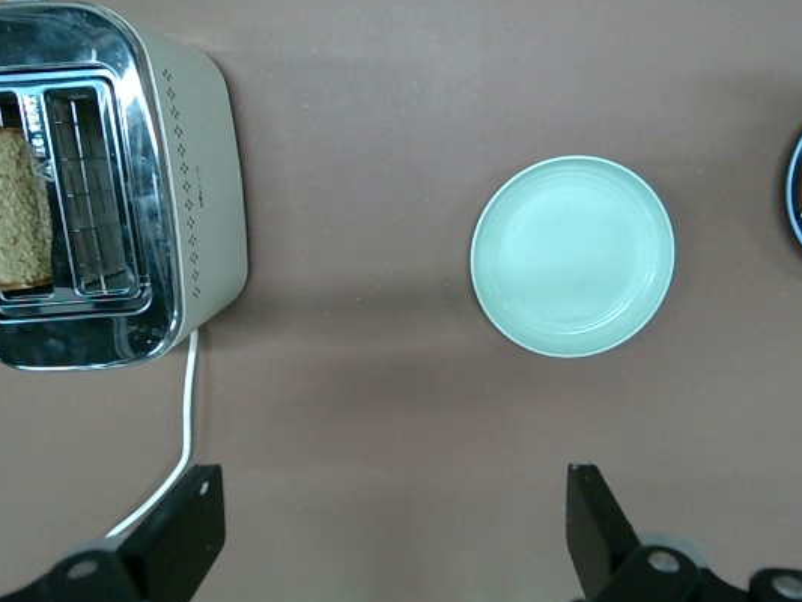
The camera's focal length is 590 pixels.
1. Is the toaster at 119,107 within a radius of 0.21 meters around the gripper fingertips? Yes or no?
no
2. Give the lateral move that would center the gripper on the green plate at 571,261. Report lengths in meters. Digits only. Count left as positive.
-0.146
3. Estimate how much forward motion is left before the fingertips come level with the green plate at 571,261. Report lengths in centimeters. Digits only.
42.1
